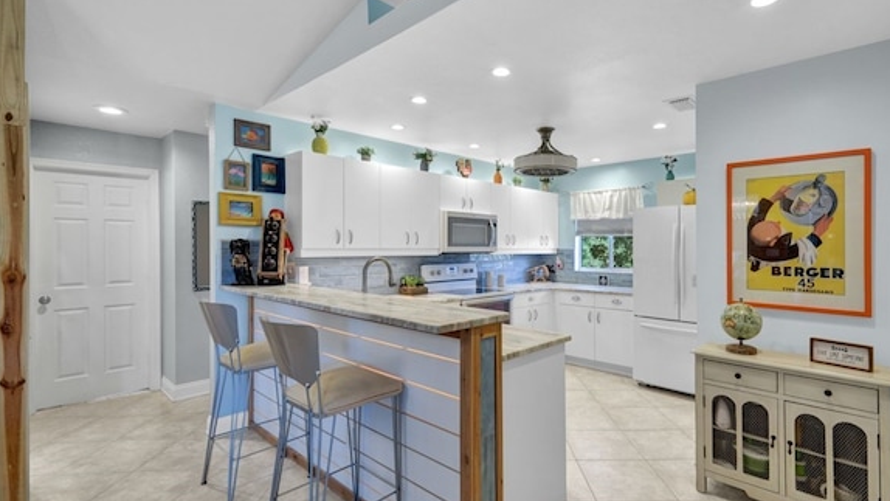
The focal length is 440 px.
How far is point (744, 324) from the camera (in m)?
2.398
